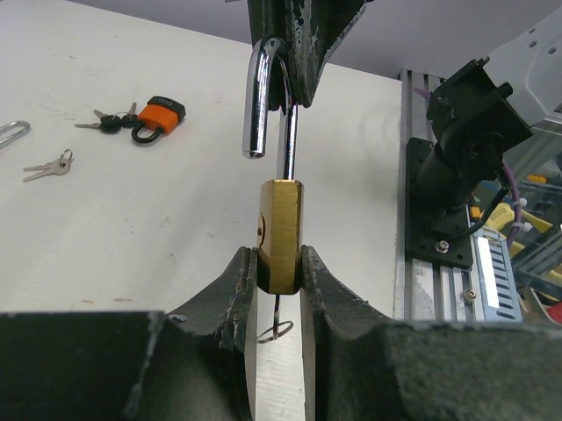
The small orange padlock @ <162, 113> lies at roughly 0.42 m from the camera.
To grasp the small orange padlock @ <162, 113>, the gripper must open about 0.04 m.
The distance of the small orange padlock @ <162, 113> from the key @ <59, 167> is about 0.13 m.
